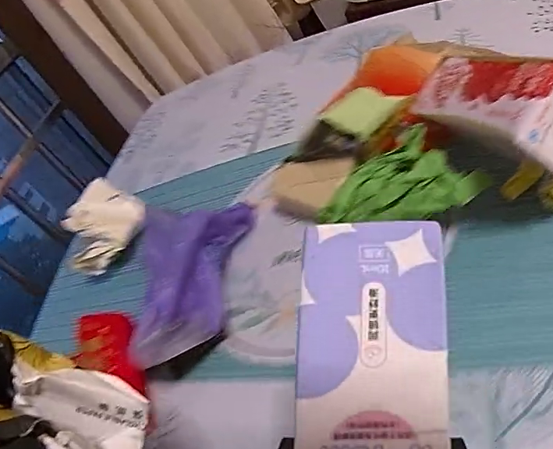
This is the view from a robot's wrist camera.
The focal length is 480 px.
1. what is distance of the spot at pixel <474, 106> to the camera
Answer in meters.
0.240 meters
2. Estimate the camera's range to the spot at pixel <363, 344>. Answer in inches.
3.9 inches
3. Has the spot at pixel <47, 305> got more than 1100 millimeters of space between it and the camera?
Nope
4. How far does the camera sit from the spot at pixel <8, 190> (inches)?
30.5 inches
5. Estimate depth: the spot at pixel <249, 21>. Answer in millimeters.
947 millimeters
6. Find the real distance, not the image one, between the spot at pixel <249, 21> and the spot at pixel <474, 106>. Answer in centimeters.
81.2 centimeters
